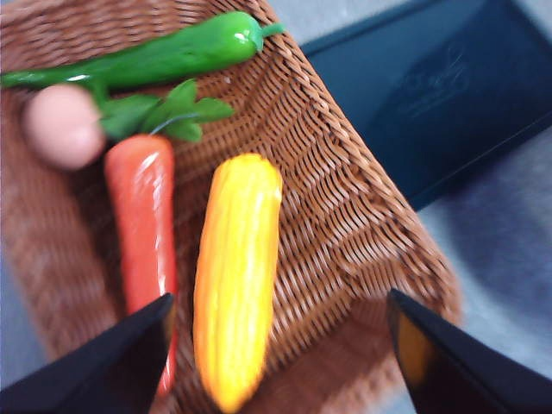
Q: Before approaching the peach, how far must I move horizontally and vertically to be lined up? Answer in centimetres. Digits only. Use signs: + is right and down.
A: [-13.0, -3.5]
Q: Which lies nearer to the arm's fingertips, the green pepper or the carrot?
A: carrot
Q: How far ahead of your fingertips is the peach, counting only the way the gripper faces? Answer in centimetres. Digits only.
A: 12.9
